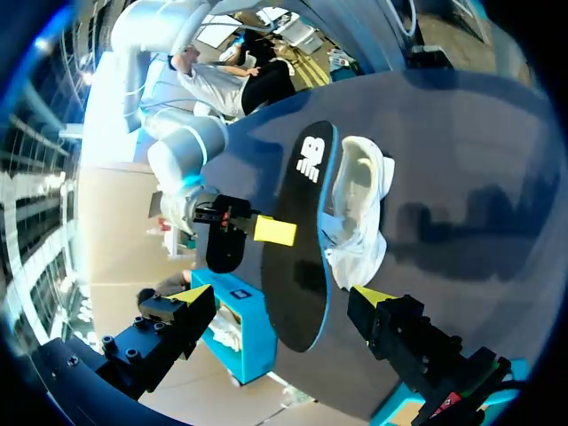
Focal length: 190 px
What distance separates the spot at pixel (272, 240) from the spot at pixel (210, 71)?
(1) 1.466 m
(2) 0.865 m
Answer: (1) 1.466 m
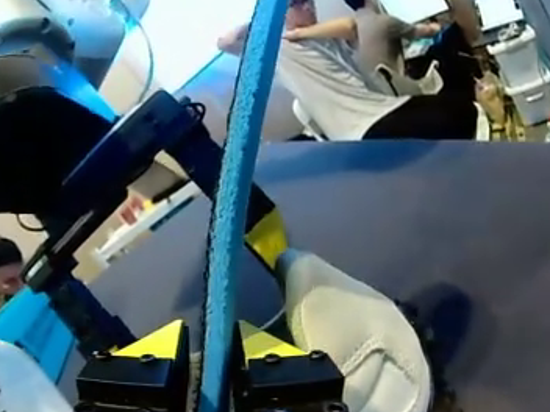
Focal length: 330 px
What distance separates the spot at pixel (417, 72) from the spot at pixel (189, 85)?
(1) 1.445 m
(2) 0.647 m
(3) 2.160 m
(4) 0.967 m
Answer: (1) 1.445 m
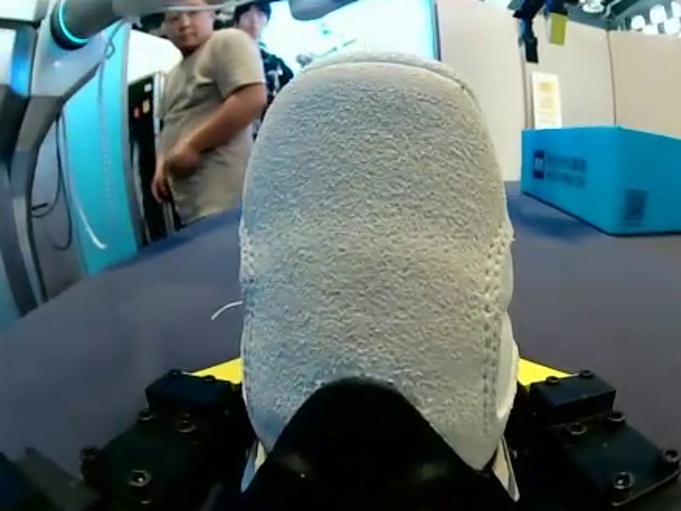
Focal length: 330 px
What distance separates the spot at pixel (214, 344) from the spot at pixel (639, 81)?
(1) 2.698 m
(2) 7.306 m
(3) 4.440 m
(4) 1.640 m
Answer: (1) 2.698 m
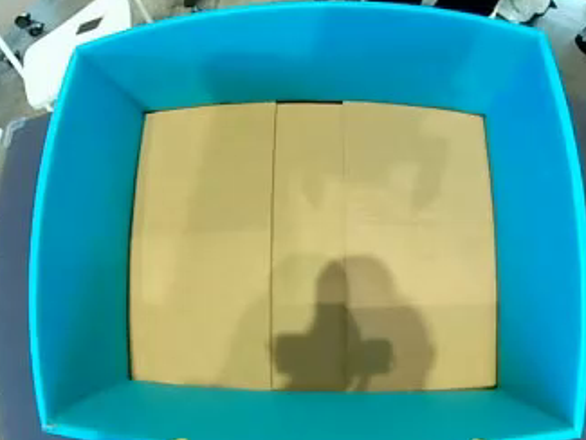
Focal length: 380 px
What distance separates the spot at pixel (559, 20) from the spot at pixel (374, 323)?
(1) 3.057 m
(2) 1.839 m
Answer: (2) 1.839 m
